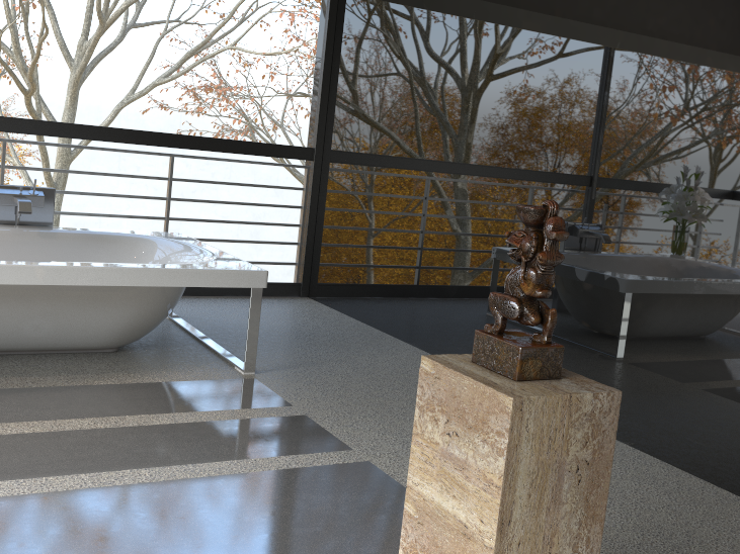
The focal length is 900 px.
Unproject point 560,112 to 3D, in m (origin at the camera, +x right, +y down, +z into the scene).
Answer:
(0.90, -0.78, 4.23)

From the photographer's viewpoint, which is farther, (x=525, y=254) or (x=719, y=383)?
(x=719, y=383)

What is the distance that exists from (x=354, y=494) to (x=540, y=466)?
1.31 metres

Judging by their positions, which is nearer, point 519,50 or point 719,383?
point 719,383

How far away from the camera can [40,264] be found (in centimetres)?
377

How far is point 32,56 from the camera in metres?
17.0

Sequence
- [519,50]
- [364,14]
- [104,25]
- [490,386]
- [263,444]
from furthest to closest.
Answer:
[104,25] > [364,14] > [519,50] > [263,444] > [490,386]

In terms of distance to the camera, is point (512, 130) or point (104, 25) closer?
point (512, 130)

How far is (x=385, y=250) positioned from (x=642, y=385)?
2198 mm

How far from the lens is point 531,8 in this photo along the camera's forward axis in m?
4.42

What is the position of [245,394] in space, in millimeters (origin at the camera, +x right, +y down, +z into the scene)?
(-547, 517, 3976)

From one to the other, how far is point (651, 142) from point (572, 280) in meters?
0.75

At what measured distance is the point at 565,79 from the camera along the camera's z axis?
420 cm

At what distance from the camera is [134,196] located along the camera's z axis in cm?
889

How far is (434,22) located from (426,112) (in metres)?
0.52

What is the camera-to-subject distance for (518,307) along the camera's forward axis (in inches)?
74.7

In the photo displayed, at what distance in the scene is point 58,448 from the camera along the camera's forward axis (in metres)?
3.12

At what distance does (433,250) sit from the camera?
16.9 ft

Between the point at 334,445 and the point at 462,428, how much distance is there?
1650mm

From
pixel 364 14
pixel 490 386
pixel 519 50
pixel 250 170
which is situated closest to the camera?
pixel 490 386

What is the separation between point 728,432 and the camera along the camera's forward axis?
3.40m

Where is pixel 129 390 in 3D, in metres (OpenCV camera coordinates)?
(-1.03, 0.48, 3.86)

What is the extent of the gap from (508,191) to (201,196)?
12.8 ft
